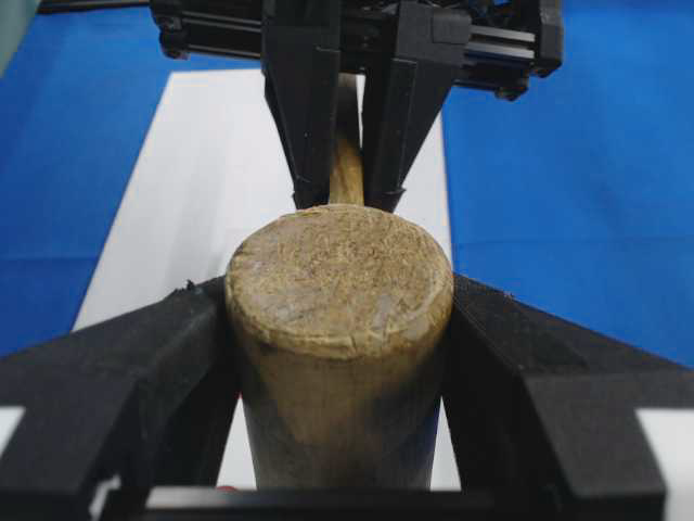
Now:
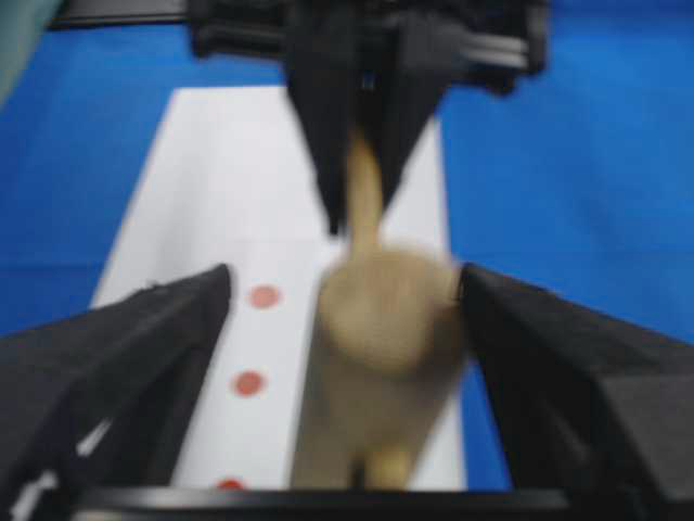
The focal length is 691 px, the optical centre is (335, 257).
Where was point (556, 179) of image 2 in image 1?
[568, 165]
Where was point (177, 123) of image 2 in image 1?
[172, 109]
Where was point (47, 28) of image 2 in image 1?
[38, 11]
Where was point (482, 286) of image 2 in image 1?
on the gripper
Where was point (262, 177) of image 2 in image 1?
[262, 165]
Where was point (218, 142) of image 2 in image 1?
[215, 129]
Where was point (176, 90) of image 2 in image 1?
[171, 75]
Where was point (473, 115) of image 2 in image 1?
[480, 99]
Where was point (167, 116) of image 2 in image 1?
[162, 103]
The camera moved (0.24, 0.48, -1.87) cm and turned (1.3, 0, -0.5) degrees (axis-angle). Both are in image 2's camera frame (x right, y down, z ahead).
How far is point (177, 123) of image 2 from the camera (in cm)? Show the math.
In image 1: (172, 109)
Lens distortion: small
With the camera's turn undone = (172, 109) rotated by (-1.3, 0, 0.5) degrees = (174, 124)
Shift in x = 174 - 177 = -3 px, too small to triangulate
Depth: about 54.8 cm
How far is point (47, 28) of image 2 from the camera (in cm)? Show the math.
In image 1: (38, 11)
Lens distortion: small
With the camera's turn undone = (38, 11) rotated by (-1.3, 0, 0.5) degrees = (42, 26)
Shift in x = 42 - 47 = -5 px, too small to triangulate
Depth: about 66.1 cm
